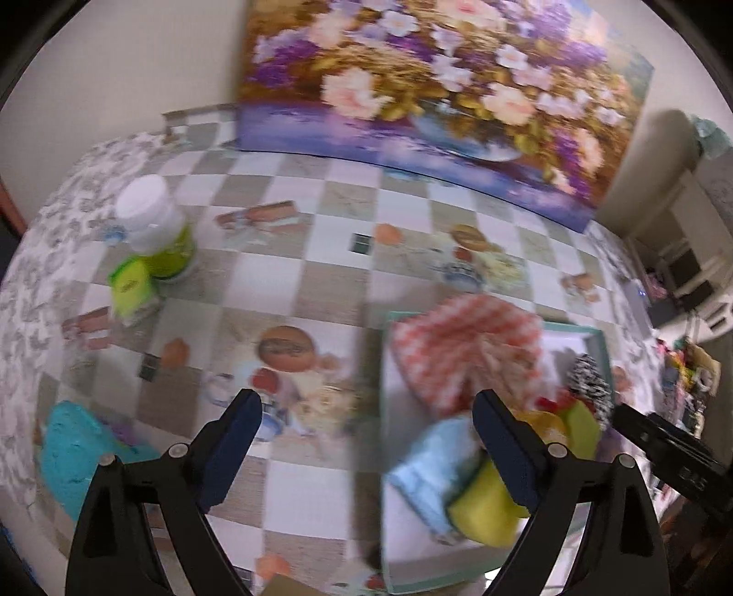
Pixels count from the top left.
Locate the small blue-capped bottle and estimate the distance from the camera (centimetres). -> I can't find the small blue-capped bottle in this picture.
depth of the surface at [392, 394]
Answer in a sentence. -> It's roughly 22.1 cm from the lens.
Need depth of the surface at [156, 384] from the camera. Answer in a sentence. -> That's 19.2 cm.
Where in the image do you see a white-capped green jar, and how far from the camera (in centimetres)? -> [156, 229], 17.1 cm
